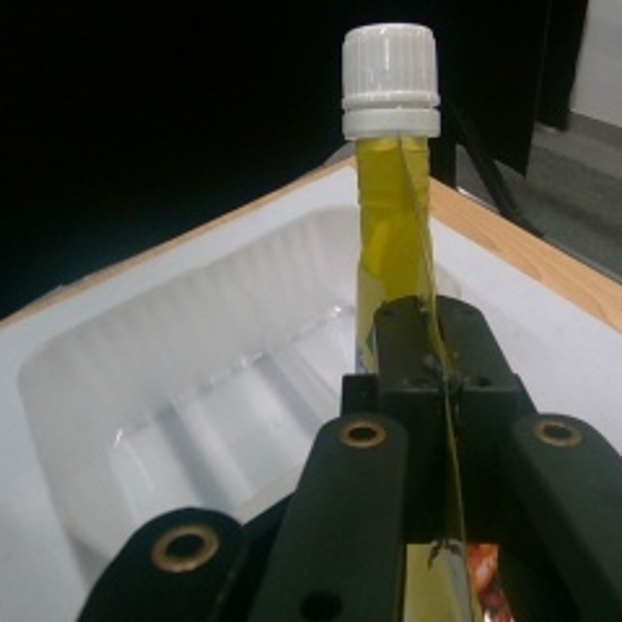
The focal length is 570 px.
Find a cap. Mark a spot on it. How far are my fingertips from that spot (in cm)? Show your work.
Where the fingertips would meet: at (419, 343), depth ≈ 11.2 cm
Cap: at (387, 81), depth ≈ 10.8 cm
Ahead = object depth - fingertip depth = 10.8 - 11.2 = -0.4 cm
Right of the fingertips ≈ -0.6 cm
Down from the fingertips ≈ -5.0 cm
Distance = sqrt(ahead^2 + right^2 + down^2) = sqrt((-0.4)^2 + (-0.6)^2 + (-5.0)^2) = 5.1 cm
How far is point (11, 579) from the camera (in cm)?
32.4
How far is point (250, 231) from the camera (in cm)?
55.3
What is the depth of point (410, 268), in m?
0.120
